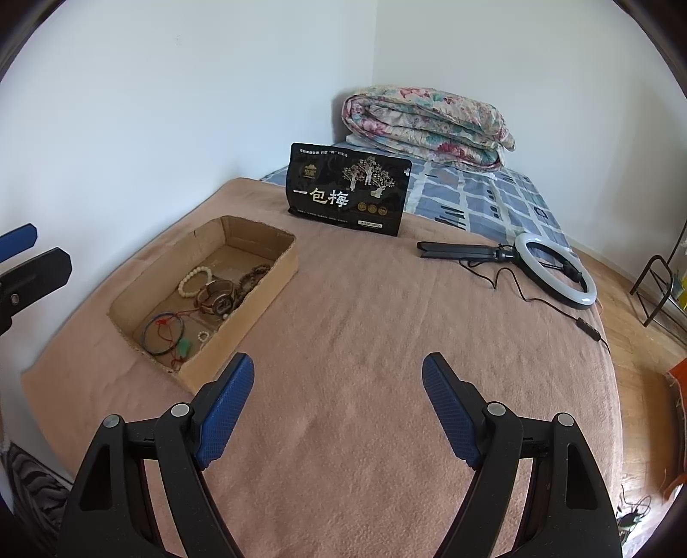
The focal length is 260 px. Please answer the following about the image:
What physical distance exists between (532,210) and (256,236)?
0.934 m

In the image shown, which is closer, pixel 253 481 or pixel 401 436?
pixel 253 481

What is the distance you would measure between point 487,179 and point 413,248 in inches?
29.02

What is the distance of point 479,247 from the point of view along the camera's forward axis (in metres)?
0.457

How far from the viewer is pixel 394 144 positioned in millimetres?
996

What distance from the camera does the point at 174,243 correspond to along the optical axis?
1.511 ft

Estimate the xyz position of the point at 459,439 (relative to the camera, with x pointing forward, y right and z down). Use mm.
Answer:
(71, 41, 51)

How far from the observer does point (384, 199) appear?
466 mm

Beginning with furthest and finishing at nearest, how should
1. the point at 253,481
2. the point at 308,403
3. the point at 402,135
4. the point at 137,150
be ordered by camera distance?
the point at 402,135, the point at 137,150, the point at 308,403, the point at 253,481

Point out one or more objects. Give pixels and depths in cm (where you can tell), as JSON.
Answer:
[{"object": "folded floral quilt", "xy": [427, 125], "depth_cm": 89.5}, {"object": "brown leather watch", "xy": [216, 296]}, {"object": "green pendant", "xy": [184, 346], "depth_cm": 28.8}, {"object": "white bead bracelet", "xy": [195, 281]}, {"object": "dark bangle", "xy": [164, 334]}, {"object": "black snack bag", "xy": [348, 189], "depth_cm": 47.6}]

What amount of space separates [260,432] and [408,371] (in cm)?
18.1

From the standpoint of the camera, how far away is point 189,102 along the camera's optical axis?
0.413 metres

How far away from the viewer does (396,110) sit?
0.900 m

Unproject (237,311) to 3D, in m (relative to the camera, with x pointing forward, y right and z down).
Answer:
(0.273, -0.110, 0.028)

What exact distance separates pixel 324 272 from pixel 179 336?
237 mm

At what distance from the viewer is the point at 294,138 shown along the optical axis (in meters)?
0.829

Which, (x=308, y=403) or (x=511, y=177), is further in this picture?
(x=511, y=177)

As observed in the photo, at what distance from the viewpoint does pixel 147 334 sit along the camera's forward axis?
0.295 meters
